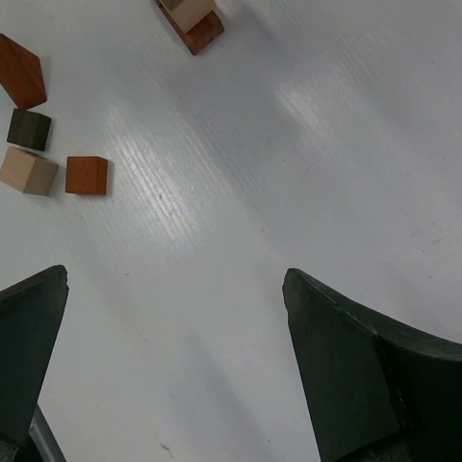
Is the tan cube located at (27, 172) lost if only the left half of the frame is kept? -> no
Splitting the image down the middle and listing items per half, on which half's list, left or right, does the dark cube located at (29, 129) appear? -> left
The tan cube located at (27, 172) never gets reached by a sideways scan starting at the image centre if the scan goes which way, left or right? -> right
